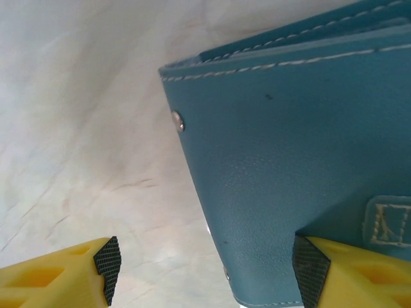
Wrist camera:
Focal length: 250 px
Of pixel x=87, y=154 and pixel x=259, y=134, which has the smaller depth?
Pixel x=259, y=134.

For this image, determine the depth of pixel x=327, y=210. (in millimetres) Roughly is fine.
79 mm.

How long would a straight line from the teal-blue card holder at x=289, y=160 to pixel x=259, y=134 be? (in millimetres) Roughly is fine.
12 mm.

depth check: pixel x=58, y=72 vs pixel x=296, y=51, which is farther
Pixel x=58, y=72.

